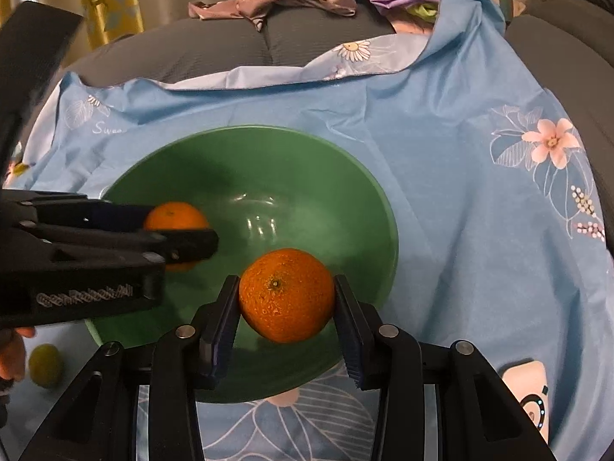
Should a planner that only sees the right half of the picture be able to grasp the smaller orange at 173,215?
no
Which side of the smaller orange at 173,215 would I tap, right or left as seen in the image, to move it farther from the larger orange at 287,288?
right
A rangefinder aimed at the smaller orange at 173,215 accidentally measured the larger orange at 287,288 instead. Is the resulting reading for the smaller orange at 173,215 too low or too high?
too low
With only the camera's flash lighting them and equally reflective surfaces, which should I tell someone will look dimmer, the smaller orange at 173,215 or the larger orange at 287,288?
the smaller orange
